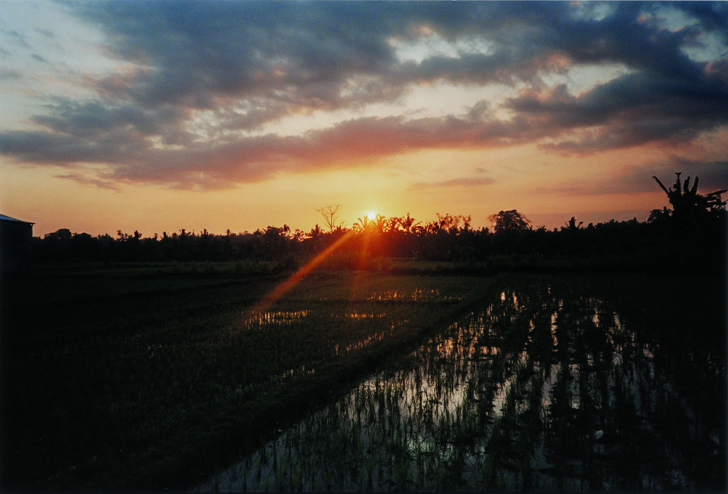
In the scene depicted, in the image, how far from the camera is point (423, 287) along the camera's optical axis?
16.8 metres

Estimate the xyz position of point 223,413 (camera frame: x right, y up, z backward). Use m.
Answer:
(-1.37, -1.62, -4.00)

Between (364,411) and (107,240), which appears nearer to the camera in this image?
(364,411)

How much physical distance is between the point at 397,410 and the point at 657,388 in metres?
3.16

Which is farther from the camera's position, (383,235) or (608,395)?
(383,235)

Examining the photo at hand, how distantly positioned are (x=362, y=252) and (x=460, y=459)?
26.4 metres

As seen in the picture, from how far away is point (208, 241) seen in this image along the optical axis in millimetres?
41375

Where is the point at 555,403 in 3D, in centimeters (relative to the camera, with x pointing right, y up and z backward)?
(210, -172, -452)

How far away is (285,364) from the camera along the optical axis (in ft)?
19.6

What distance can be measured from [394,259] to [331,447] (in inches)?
1373

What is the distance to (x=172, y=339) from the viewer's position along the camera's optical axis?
776 cm

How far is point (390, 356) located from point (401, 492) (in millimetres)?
3881

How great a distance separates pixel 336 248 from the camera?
37.4 meters

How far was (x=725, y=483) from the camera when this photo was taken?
296cm

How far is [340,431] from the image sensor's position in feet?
12.7

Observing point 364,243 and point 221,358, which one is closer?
point 221,358

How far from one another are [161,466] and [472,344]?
575cm

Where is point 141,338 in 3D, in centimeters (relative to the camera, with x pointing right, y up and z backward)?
(-425, -175, -783)

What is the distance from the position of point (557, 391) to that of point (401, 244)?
38.5 metres

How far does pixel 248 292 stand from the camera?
1541cm

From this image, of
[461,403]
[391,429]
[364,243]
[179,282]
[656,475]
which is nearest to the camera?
[656,475]

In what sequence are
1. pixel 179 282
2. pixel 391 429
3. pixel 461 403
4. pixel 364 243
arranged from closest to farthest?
pixel 391 429 → pixel 461 403 → pixel 179 282 → pixel 364 243

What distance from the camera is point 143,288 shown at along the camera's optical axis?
15.4 meters
